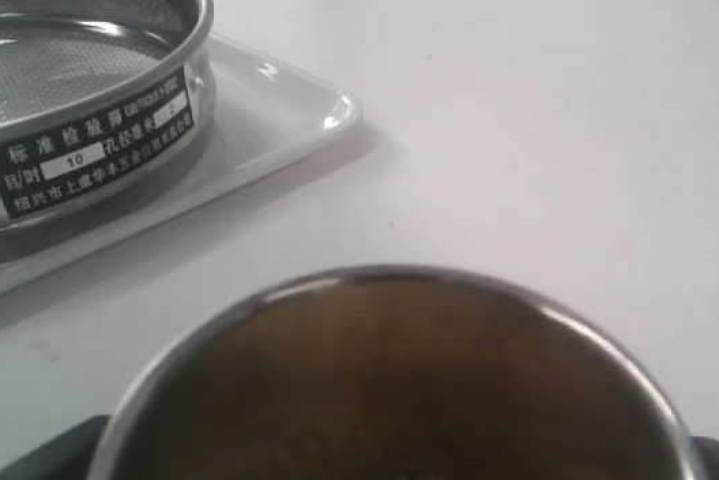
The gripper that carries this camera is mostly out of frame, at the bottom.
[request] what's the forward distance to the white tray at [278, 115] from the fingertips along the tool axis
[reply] 0.233 metres
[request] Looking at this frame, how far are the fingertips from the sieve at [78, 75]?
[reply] 0.308 metres
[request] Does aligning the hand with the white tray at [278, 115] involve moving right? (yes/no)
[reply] no
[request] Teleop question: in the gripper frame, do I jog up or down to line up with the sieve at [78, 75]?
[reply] up
